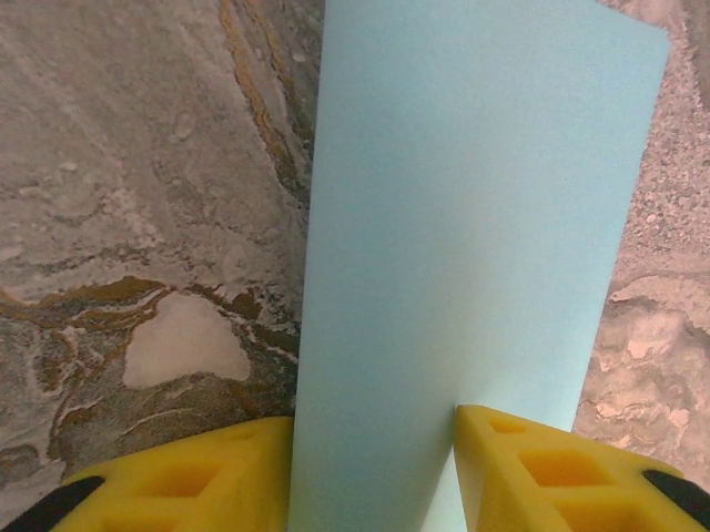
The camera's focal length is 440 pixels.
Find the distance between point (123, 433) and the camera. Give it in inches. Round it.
Roughly 3 inches.

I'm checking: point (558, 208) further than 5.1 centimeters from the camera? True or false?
True.

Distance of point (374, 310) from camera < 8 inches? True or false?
True.

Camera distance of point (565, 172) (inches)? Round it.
Approximately 4 inches.

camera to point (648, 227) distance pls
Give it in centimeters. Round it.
It's about 12 centimeters away.

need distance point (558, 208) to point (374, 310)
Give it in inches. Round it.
Close to 2 inches.

